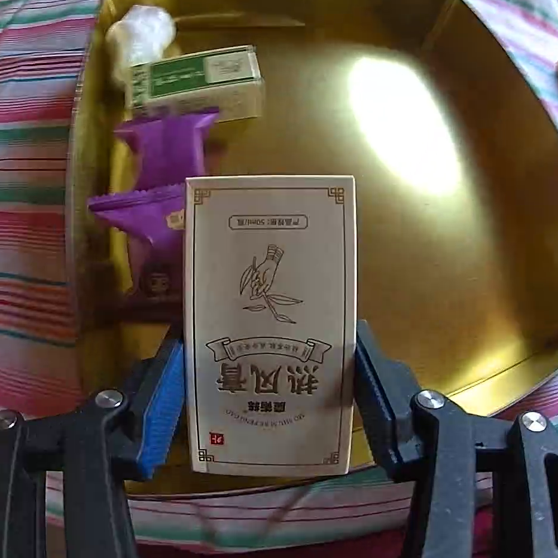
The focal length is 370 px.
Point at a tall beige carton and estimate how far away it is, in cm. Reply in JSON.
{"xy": [271, 328], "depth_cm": 10.0}
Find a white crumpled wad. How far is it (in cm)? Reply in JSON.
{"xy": [143, 30], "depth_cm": 18.7}
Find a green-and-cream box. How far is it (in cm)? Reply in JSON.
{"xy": [196, 81], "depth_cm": 17.7}
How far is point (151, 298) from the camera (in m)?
0.144
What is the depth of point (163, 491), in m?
0.094
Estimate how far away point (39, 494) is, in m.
0.056
